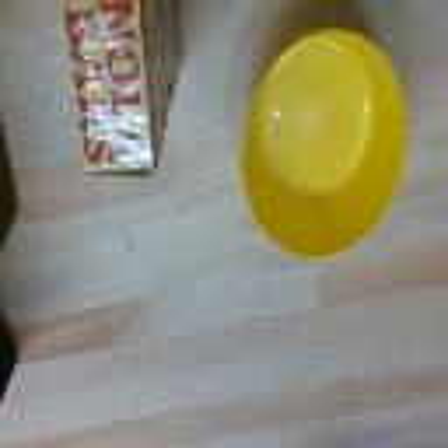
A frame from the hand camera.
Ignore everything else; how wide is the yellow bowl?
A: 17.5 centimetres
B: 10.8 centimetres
B: 10.8 centimetres
